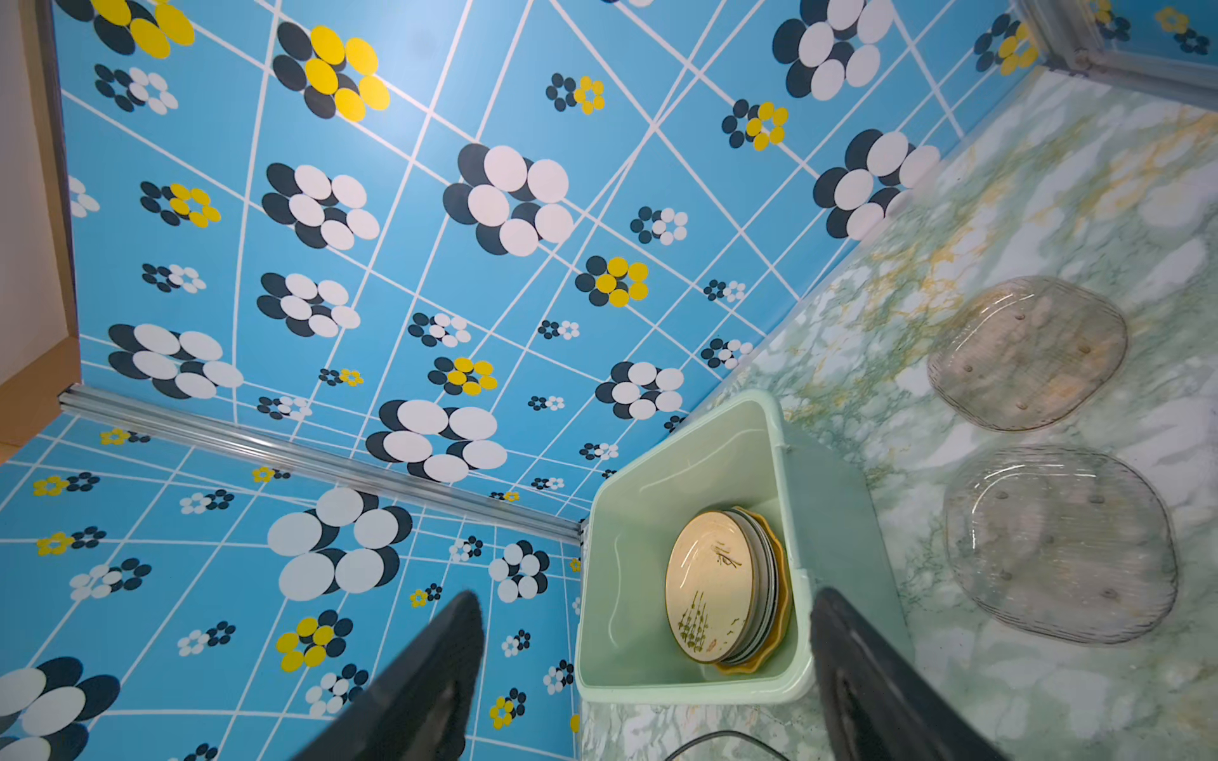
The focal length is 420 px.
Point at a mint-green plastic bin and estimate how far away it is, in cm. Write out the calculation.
Pixel: (738, 458)
Opposite edges: (583, 595), (875, 517)
Size in the image = sqrt((875 - 583)^2 + (595 - 517)^2) = 302 px
Actual size ≈ 38.4 cm
Distance from the camera = focal length * actual size / size in the image = 420 * 38.4 / 302 = 53.4 cm
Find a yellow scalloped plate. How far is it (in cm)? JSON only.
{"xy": [771, 643], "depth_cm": 50.3}
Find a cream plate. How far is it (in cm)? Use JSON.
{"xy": [708, 585], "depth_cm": 58.6}
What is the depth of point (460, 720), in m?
0.087
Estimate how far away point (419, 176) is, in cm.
58.1
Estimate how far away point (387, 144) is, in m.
0.555
